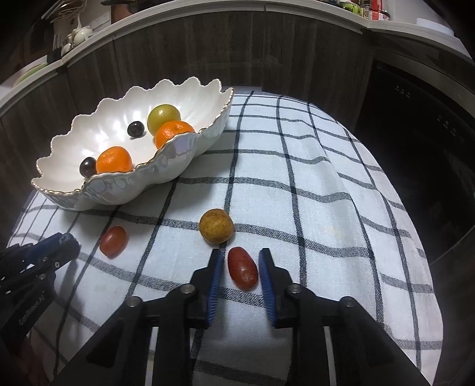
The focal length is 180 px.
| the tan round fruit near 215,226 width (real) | 24 millimeters |
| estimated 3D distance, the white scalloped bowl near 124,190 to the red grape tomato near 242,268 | 102 millimeters |
